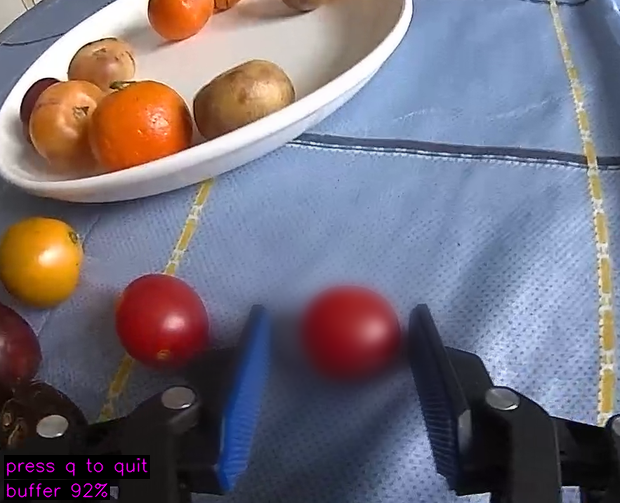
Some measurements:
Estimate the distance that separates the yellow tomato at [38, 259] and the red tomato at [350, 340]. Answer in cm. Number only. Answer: 11.9
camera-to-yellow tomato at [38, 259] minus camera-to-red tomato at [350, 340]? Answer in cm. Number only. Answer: 3.0
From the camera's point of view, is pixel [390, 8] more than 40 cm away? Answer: no
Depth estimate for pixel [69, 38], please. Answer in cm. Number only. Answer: 26.2
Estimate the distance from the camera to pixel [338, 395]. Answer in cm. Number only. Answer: 12.4
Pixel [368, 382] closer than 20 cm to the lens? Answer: yes
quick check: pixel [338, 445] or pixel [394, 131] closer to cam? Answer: pixel [338, 445]
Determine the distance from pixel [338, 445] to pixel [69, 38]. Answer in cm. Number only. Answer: 32.2
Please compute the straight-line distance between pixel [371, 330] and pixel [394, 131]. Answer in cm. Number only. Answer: 10.3
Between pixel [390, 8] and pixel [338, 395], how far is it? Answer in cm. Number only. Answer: 18.9
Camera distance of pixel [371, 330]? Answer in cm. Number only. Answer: 11.3
